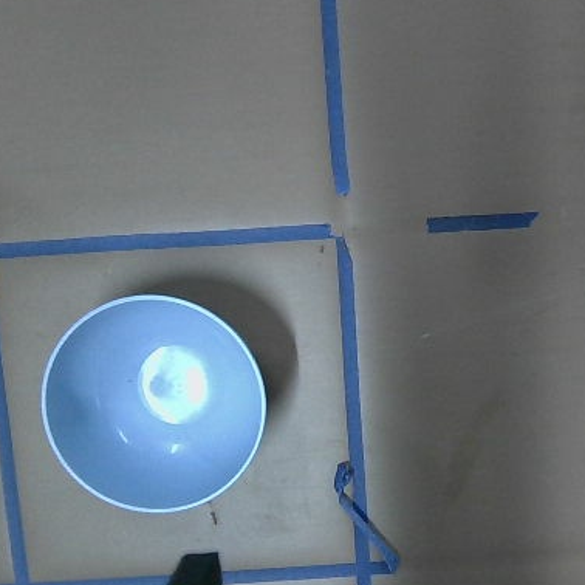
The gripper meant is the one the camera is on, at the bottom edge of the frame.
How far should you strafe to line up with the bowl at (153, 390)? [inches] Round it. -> 7 in left.
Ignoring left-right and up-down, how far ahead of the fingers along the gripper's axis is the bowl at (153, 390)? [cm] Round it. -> Around 32 cm.
